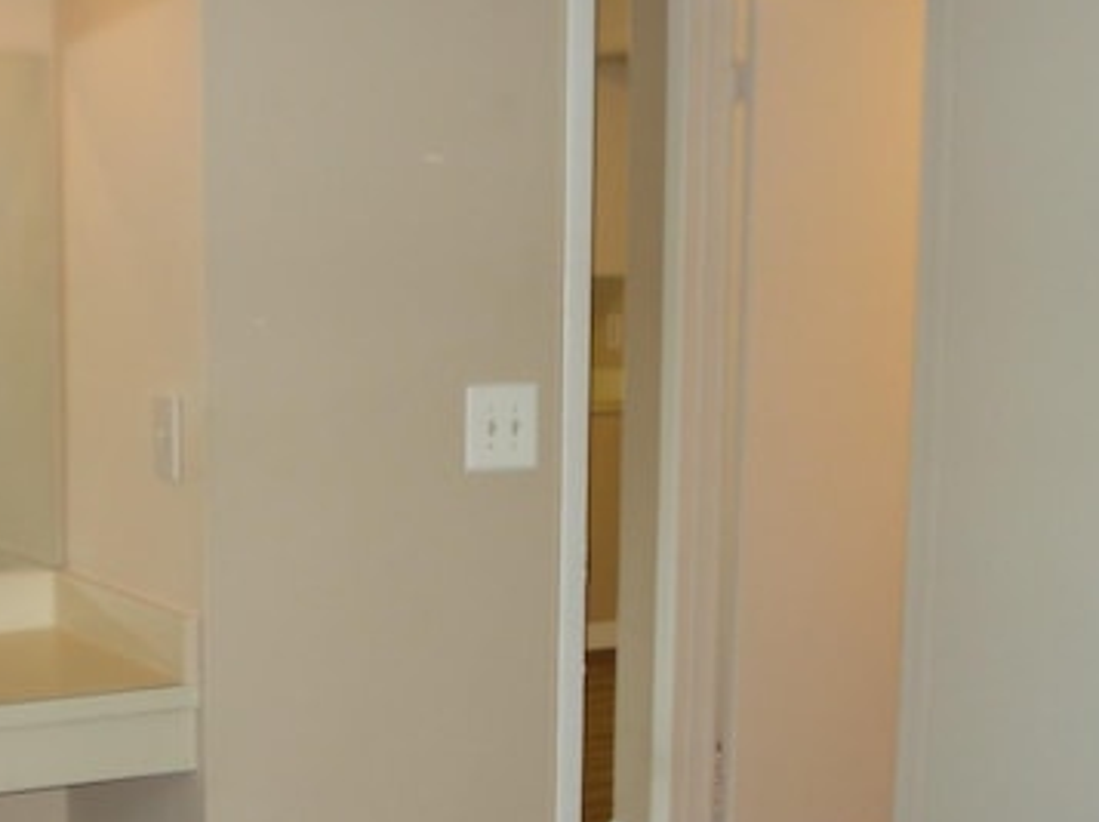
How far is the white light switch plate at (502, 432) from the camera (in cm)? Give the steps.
Edge pixels: (501, 382), (501, 471)
Actual size ≈ 13.5 cm
Apparent size = 471 − 382 = 89 px
Focal length ≈ 2060 px
Distance = focal length × actual size / apparent size = 2060 × 13.5 / 89 = 312.5 cm
